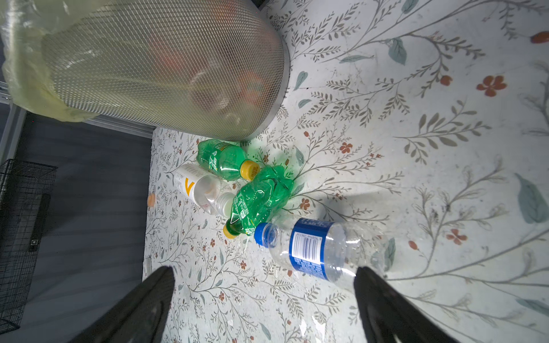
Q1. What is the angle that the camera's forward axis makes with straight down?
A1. Roughly 41 deg.

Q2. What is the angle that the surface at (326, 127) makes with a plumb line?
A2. Roughly 90 deg.

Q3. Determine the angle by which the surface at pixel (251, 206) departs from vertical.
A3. Roughly 60 deg.

